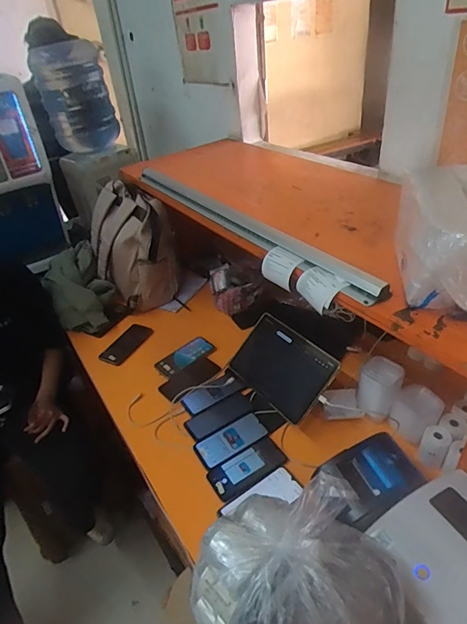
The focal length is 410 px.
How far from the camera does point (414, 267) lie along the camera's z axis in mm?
614

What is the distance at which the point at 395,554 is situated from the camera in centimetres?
59.4

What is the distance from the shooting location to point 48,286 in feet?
5.210

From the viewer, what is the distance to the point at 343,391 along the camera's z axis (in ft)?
3.245

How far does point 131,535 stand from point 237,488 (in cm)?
109.6

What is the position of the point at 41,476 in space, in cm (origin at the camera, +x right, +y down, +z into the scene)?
(-83.6, 71.5, 179.8)

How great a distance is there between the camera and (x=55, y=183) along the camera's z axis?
5.526 ft

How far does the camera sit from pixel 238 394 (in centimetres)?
106.3

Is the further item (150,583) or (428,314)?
(150,583)

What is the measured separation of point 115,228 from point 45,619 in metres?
1.538

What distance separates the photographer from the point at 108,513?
5.796 ft

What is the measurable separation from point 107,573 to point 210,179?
5.172 ft

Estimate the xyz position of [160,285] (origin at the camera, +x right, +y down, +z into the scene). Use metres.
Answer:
(-0.236, -0.087, 1.332)

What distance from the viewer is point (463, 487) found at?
0.644 meters

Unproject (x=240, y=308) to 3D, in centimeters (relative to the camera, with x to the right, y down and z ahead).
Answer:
(2.1, -1.2, 129.9)

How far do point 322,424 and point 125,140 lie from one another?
76.20 inches

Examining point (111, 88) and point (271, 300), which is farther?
point (111, 88)

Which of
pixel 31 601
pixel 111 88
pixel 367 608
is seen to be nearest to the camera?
pixel 367 608

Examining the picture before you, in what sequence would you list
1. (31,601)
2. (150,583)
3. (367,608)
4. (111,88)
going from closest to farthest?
(367,608)
(150,583)
(31,601)
(111,88)

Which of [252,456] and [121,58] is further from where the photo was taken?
[121,58]

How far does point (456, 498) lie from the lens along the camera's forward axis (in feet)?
2.058

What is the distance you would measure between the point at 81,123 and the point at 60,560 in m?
1.718

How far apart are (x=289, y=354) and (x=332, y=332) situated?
288mm
